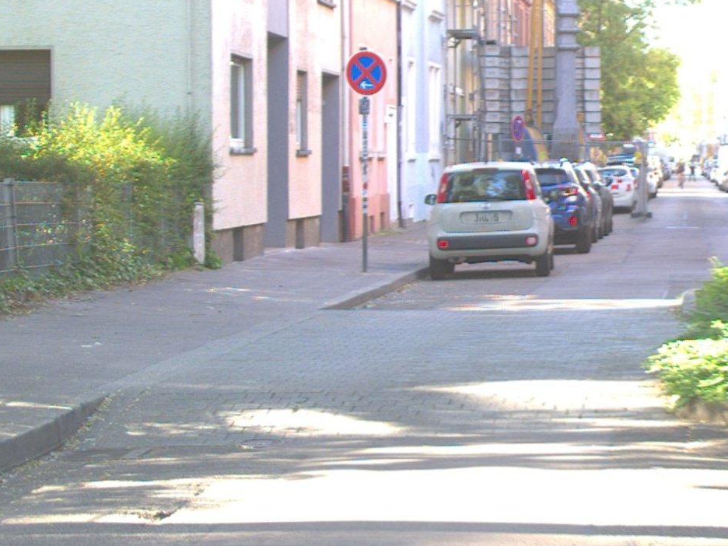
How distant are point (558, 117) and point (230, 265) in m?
35.9

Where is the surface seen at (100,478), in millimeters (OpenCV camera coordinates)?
(-1381, 1070, 14084)

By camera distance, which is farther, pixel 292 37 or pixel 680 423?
pixel 292 37

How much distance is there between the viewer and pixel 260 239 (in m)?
36.5

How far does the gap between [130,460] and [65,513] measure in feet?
8.27

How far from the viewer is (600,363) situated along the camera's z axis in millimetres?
18752

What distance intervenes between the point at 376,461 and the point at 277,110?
23620 mm

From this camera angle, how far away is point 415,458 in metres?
14.3

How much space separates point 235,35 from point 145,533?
23.1m

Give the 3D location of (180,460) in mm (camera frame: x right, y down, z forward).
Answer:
(-1031, 1045, 15056)

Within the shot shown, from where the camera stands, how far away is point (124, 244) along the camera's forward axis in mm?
28112

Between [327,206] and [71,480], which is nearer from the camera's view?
[71,480]

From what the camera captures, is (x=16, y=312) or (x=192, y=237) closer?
(x=16, y=312)

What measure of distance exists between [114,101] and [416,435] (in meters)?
19.6

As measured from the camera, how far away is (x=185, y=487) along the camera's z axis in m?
13.3

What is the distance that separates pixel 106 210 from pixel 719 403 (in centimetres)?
1349

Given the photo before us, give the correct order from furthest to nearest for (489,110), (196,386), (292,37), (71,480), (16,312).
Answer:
(489,110)
(292,37)
(16,312)
(196,386)
(71,480)

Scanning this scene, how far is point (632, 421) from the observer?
50.4 feet

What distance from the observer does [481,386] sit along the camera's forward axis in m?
17.0

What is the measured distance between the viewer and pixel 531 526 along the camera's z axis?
1130 centimetres

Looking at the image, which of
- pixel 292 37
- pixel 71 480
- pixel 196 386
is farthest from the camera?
pixel 292 37

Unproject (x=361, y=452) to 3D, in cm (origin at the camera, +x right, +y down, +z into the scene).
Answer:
(-2, 99, 1475)

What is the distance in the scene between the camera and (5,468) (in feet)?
45.3
